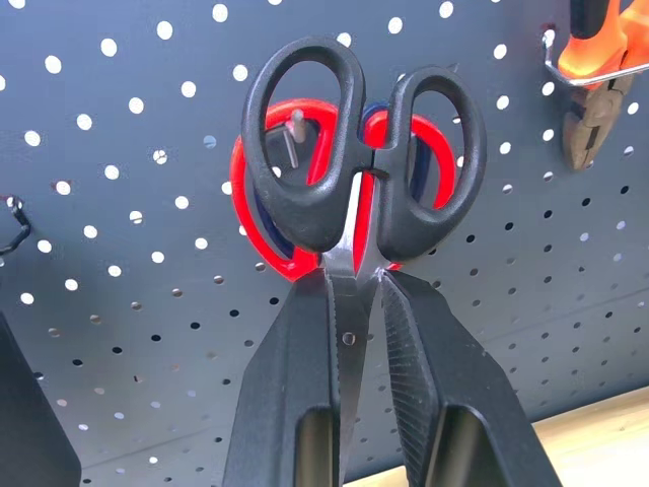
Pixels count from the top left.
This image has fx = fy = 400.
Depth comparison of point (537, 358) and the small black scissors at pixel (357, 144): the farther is point (537, 358).
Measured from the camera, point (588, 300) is 0.263 metres away.
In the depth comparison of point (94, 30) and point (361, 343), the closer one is point (361, 343).
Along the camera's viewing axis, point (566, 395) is 0.307 metres out.
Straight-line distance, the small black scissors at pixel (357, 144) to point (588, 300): 0.246 metres.
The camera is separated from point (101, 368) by 0.224 metres.
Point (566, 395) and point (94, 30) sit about 0.374 metres from each other.
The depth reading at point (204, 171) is 0.181 metres.
